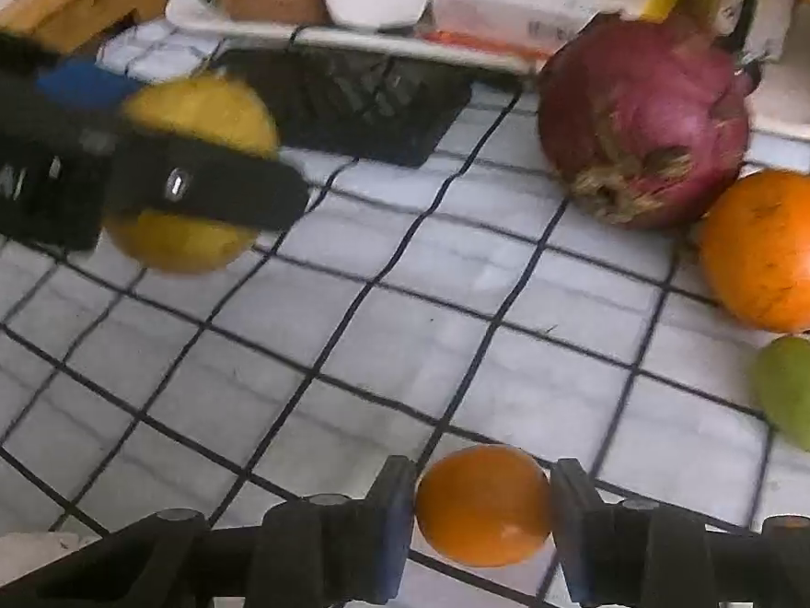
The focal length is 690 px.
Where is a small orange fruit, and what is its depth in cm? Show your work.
Location: (482, 504)
Edge pixels: (483, 445), (483, 567)
Size in the image = 567 - 445 = 122 px
Real size: about 2.5 cm
Distance from the camera = focal length * real size / size in the image = 690 * 2.5 / 122 = 14.1 cm
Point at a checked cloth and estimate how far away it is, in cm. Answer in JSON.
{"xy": [400, 349], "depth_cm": 22.2}
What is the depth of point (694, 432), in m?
0.197
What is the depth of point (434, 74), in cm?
31.4
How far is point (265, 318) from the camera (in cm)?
23.3
